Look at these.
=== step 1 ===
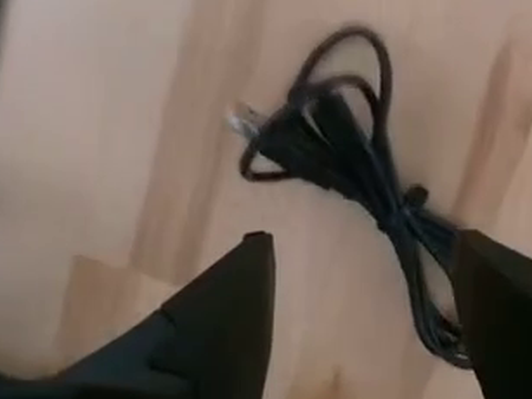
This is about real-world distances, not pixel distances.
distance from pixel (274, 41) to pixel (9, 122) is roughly 4.3 inches
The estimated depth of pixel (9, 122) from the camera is 8.8 inches.
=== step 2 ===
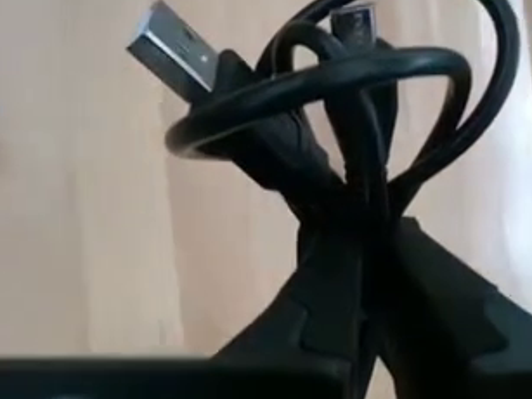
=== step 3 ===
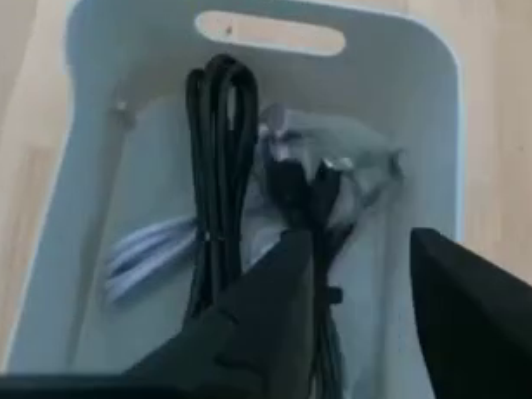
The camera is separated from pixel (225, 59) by 8.8 inches.
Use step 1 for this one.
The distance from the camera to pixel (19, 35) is 8.3 inches.
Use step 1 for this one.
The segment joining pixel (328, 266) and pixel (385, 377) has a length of 1.9 inches.
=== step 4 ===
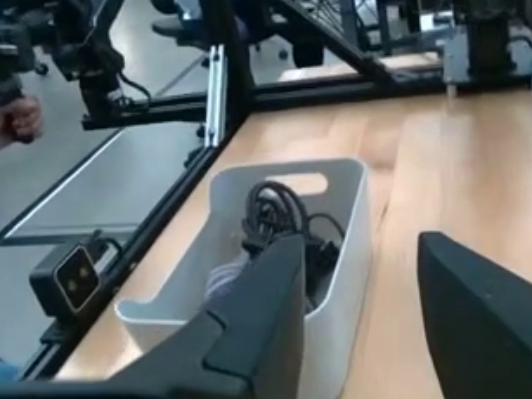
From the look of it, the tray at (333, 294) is 12.8 inches from the camera.
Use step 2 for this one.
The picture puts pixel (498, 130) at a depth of 18.0 inches.
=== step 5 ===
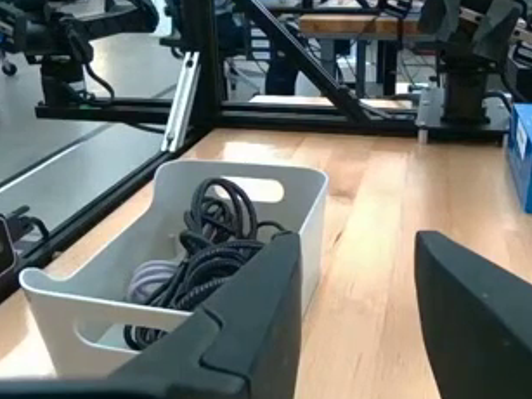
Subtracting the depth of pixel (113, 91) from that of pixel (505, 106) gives -9.1 inches.
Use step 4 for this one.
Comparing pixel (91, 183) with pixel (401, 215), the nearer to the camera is pixel (401, 215).
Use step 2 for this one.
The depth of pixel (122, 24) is 11.6 inches.
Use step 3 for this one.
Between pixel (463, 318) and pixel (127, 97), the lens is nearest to pixel (463, 318).
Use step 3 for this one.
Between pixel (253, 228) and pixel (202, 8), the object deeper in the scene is pixel (253, 228).
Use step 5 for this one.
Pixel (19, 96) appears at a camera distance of 177.4 inches.
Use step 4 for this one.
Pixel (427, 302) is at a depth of 3.8 inches.
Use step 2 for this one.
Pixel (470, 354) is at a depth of 2.4 inches.
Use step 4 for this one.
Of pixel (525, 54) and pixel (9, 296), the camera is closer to pixel (525, 54).
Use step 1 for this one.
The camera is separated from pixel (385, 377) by 8.5 inches.
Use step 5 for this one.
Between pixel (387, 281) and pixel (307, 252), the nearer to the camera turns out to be pixel (307, 252).
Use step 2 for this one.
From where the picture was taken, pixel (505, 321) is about 2.7 inches away.
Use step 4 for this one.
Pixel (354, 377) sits 14.8 inches from the camera.
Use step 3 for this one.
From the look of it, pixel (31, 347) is 7.8 inches from the camera.
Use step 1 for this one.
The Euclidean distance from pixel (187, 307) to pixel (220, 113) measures 5.3 inches.
